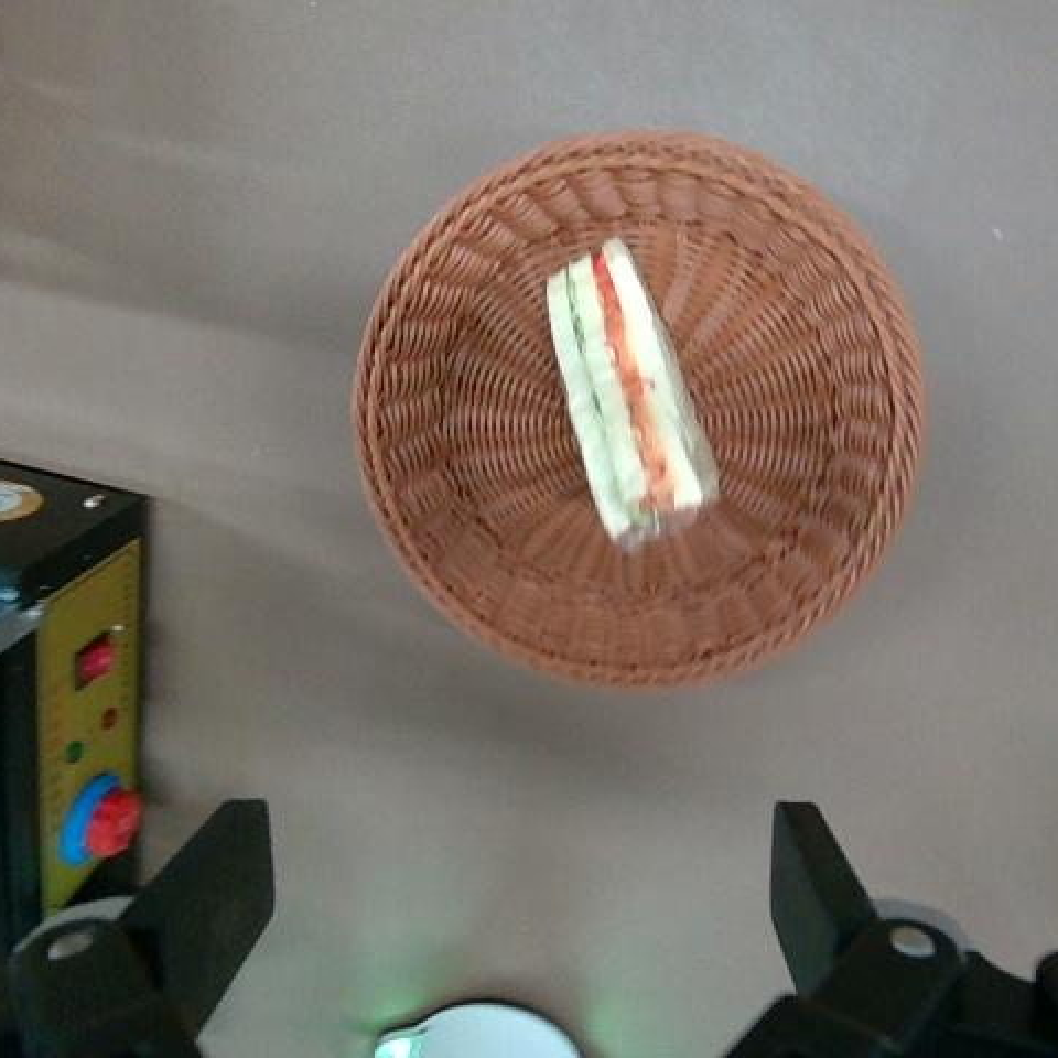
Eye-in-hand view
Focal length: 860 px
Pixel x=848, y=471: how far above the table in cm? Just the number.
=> 2.8
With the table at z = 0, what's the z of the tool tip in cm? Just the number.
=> 35.3
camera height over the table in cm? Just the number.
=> 48.5
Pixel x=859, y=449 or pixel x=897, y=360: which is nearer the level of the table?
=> pixel x=859, y=449
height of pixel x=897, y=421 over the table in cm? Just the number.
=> 5.5
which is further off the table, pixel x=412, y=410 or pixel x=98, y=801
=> pixel x=98, y=801
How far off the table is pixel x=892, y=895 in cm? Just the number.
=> 0.0
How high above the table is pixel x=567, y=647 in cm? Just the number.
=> 4.3
